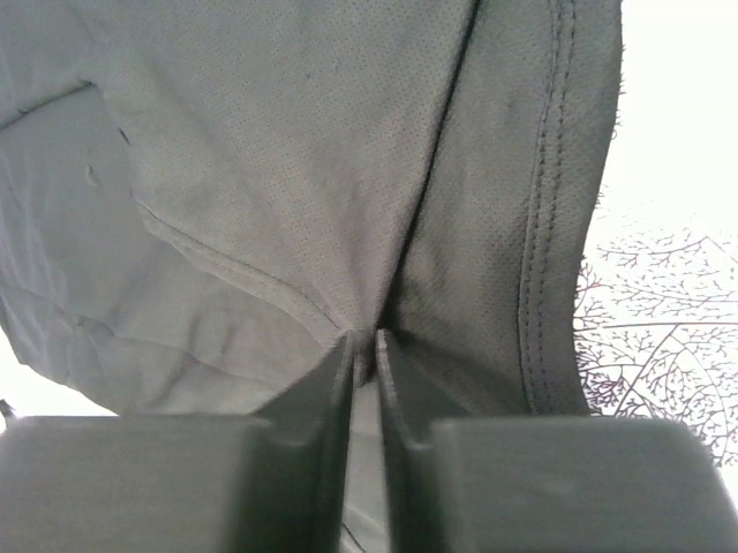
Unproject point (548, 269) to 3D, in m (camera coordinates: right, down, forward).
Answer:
(0.048, -0.003, 0.122)

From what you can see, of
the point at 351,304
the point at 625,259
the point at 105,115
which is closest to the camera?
the point at 625,259

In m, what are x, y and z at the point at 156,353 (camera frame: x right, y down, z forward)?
(-0.140, 0.047, 0.295)

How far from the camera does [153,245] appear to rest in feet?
0.821

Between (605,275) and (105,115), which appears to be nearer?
(605,275)

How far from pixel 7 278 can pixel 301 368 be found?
384 mm

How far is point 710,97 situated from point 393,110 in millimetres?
75

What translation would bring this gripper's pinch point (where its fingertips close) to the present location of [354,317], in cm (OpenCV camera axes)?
(-0.4, -0.6, 1.7)

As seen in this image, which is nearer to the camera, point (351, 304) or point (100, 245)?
point (351, 304)

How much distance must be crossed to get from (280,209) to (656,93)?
122 millimetres

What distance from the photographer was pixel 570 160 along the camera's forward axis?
0.362 feet

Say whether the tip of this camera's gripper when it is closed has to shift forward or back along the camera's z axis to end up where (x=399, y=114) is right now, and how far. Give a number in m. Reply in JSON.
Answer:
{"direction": "back", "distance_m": 0.018}

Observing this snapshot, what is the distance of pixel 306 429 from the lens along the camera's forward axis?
72mm

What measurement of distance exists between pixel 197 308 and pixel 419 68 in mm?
178

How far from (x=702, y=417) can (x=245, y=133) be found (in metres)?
0.168

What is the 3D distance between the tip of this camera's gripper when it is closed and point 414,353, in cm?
2.1

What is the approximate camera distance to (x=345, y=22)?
13.0 cm

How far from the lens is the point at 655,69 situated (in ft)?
0.308

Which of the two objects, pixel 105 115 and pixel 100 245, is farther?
pixel 100 245

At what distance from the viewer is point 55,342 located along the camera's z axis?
40.8cm

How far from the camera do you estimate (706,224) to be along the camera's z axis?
9.8cm

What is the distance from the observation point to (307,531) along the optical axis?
66 mm

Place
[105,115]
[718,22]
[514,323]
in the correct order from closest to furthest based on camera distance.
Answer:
[718,22]
[514,323]
[105,115]

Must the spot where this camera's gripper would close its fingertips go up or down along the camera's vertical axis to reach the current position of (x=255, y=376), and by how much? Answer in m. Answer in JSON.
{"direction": "down", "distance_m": 0.030}

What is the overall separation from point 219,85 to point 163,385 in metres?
0.216

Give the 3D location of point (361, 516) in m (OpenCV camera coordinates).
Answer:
(-0.004, 0.107, 0.204)

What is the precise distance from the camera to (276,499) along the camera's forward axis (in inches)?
2.02
